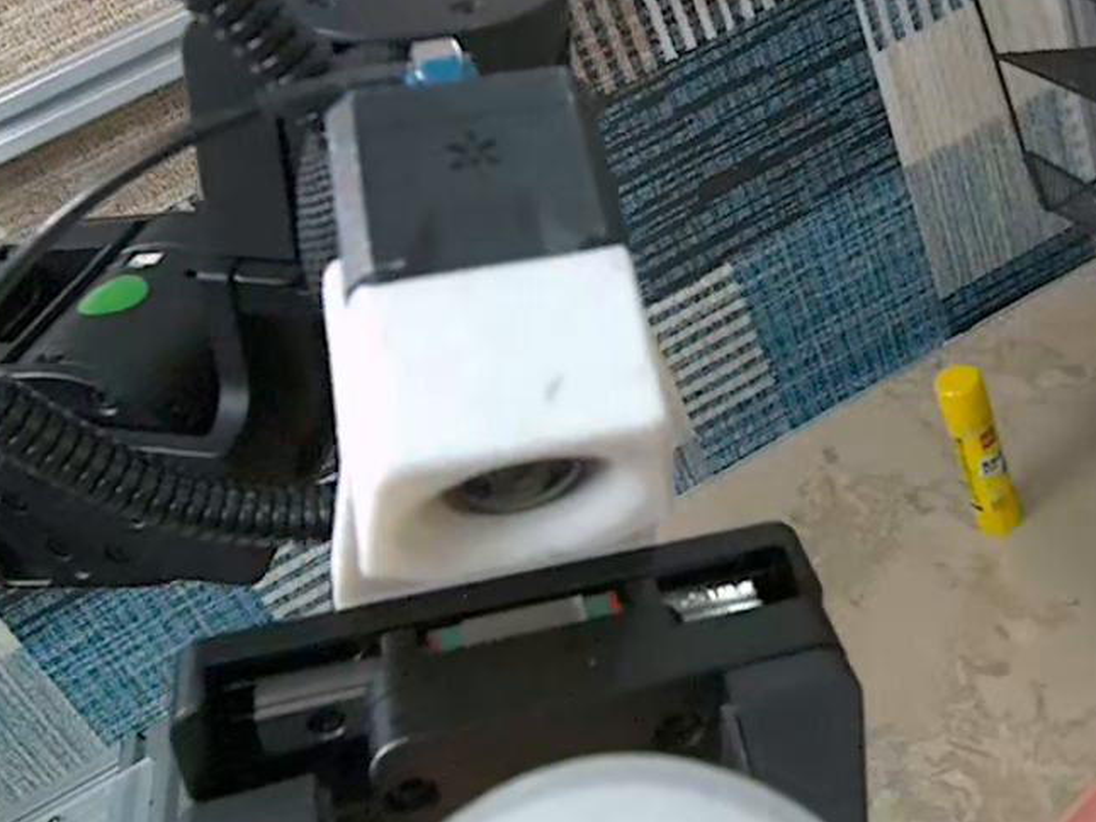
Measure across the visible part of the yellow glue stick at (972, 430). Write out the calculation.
Physical span ≈ 10.2 cm
Edge pixels: (953, 365), (1004, 533)
Apparent span = √((1004 - 953)² + (533 - 365)²) = 176 px
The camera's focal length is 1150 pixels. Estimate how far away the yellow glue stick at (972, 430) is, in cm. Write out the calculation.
Depth = focal length × physical span / apparent span = 1150 × 10.2 / 176 = 66.6 cm
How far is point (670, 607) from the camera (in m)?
0.191
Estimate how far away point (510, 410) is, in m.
0.120
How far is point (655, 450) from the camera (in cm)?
12.7
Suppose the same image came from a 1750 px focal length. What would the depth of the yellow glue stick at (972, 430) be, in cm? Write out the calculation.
Depth = focal length × physical span / apparent span = 1750 × 10.2 / 176 = 101.4 cm
